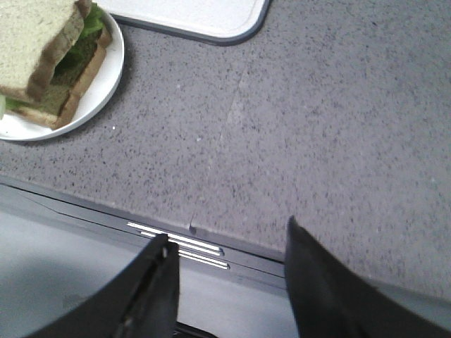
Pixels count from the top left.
The separation between the fingertips and the round white plate near <15, 128> measures 327 millimetres.
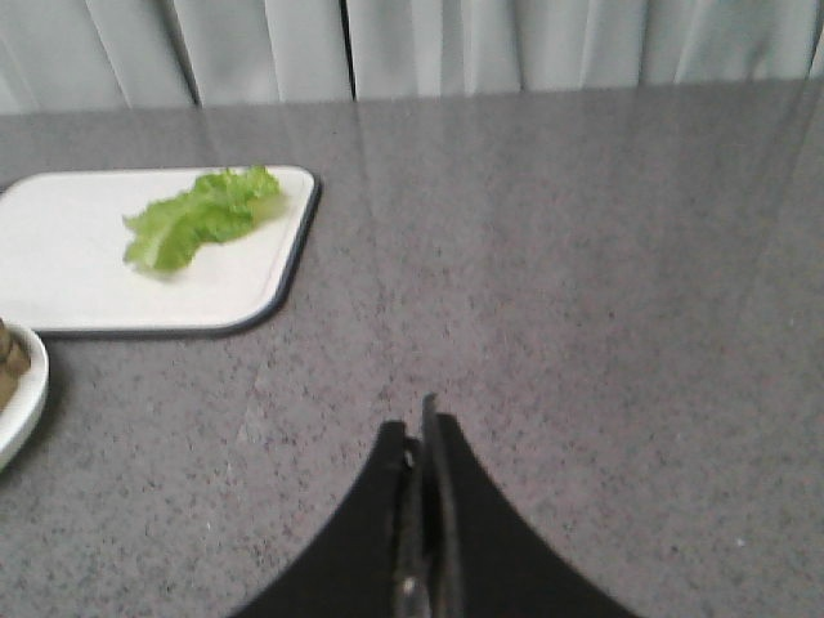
The separation between the fingertips and the round white plate near <21, 412> measures 362 millimetres.
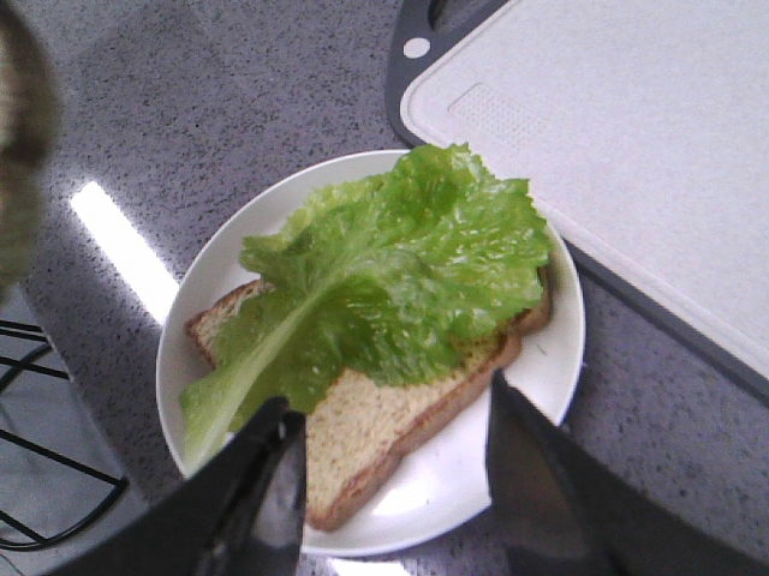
The separation between the fingertips and the round white plate near <436, 491> measures 118 millimetres.
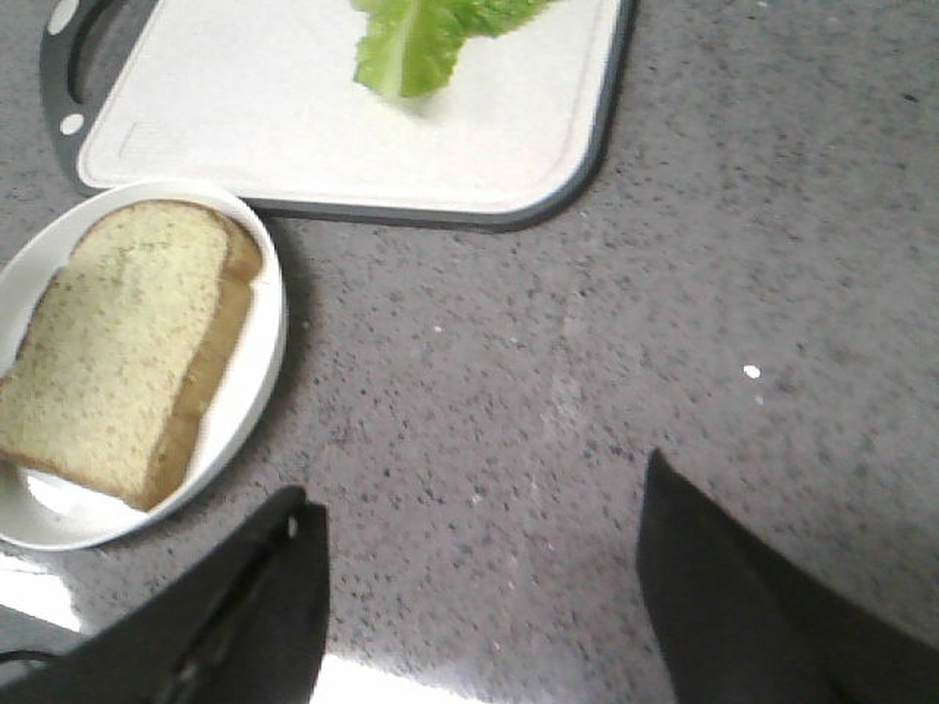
The separation between the fingertips and the round white plate near <47, 512> measures 288 millimetres.
